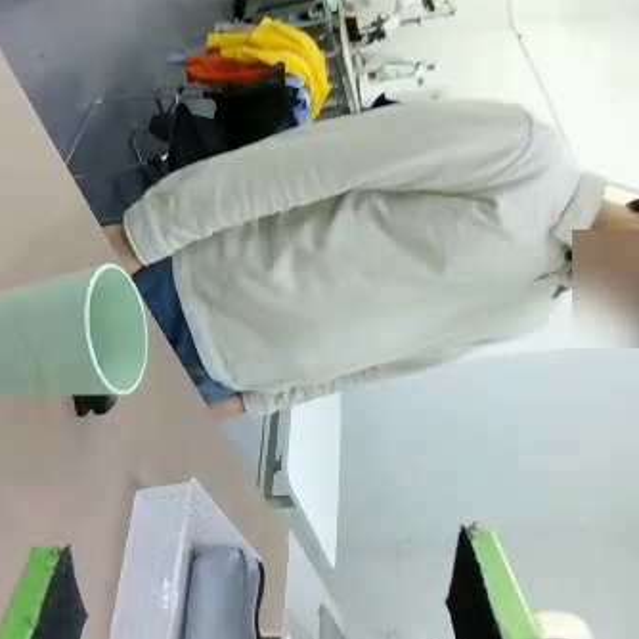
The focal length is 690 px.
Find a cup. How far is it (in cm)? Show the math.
Pixel: (31, 333)
Edge pixels: (17, 288), (44, 395)
Span in the image = √((44 − 17)² + (395 − 288)²) = 110 px
Real span ≈ 7.5 cm
Depth = focal length × real span ÷ span in the image = 690 × 7.5 ÷ 110 = 47.0 cm
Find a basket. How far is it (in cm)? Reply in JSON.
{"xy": [159, 578], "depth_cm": 72.8}
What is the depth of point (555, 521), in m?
3.139
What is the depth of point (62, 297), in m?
0.425
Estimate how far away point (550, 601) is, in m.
3.105
